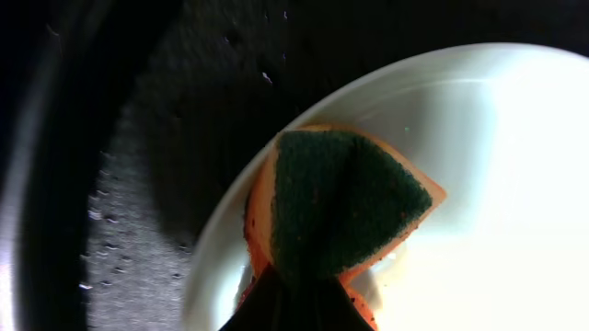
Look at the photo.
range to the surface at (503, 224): 118 millimetres
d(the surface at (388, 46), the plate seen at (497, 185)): 68 millimetres
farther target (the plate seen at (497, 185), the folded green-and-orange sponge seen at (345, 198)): the plate
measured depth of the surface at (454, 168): 108 millimetres
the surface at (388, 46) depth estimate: 93 millimetres
